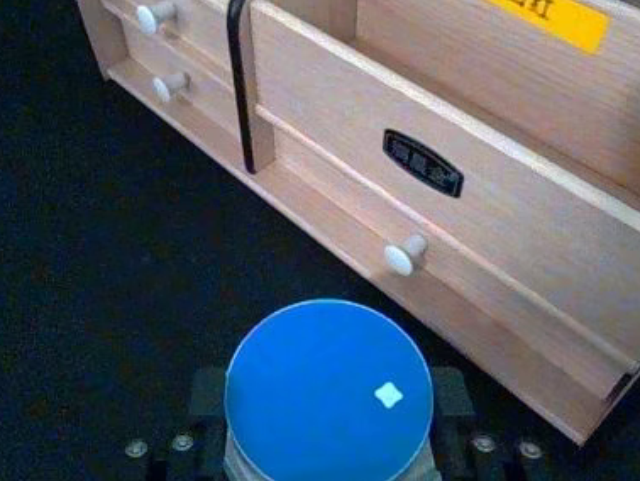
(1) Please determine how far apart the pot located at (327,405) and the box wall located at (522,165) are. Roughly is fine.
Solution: 0.08m
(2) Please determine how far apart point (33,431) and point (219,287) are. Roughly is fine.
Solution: 0.08m
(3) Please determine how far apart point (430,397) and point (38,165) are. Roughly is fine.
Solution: 0.22m
